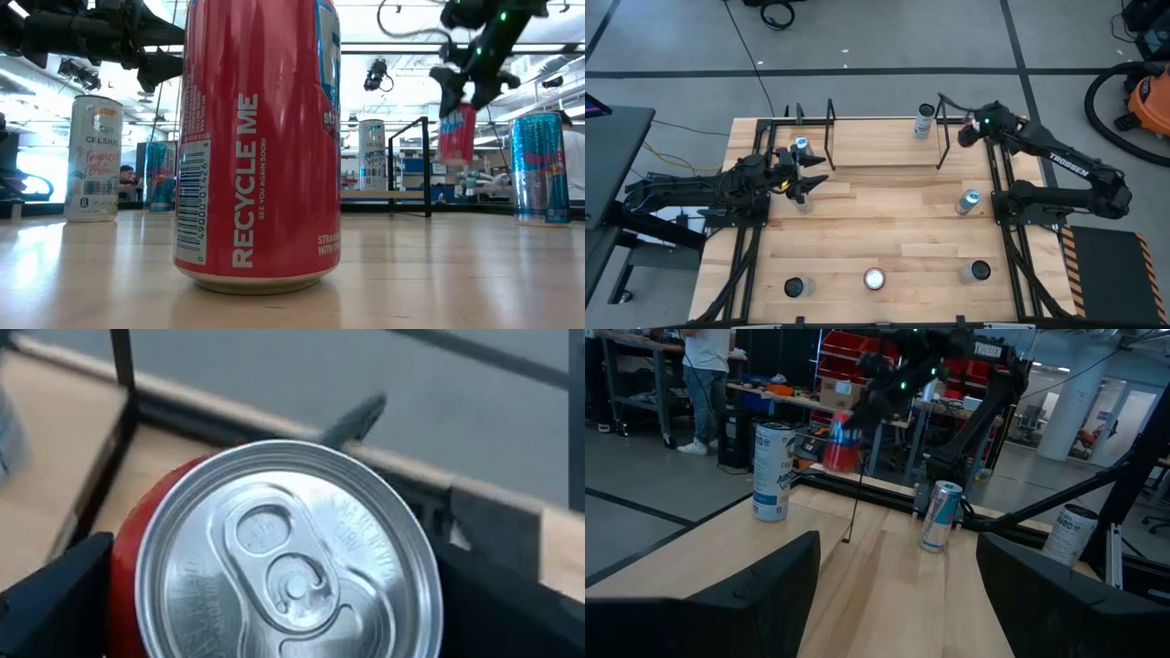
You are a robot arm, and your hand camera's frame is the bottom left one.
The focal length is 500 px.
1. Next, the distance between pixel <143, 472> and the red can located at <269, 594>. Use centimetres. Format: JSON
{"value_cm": 25.7}
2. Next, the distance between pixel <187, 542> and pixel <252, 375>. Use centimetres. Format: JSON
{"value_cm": 137.3}
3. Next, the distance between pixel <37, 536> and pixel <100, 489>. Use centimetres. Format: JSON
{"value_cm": 6.6}
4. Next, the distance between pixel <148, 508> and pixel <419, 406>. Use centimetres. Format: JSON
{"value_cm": 148.2}
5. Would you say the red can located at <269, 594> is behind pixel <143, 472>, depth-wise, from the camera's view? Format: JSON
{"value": false}
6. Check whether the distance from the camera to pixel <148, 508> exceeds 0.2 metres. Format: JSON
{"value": false}
